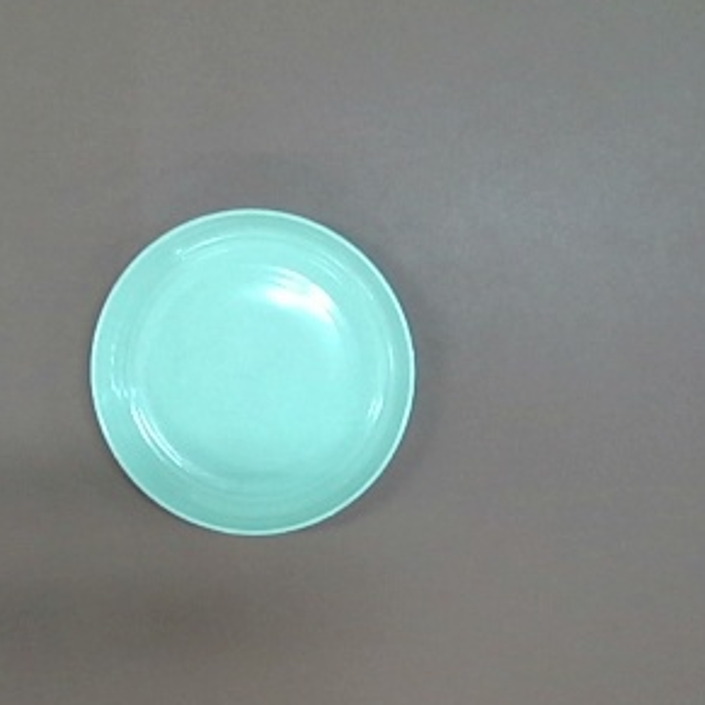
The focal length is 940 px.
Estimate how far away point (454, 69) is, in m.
0.564
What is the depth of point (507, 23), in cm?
55.9
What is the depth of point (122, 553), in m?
0.618
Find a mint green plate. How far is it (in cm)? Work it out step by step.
Position in the image: (253, 345)
Endpoints: (90, 373), (413, 373)
Apparent size = 413 - 90 = 323 px
Physical size ≈ 19.8 cm
Depth = focal length · physical size / apparent size = 940 · 19.8 / 323 = 57.6 cm
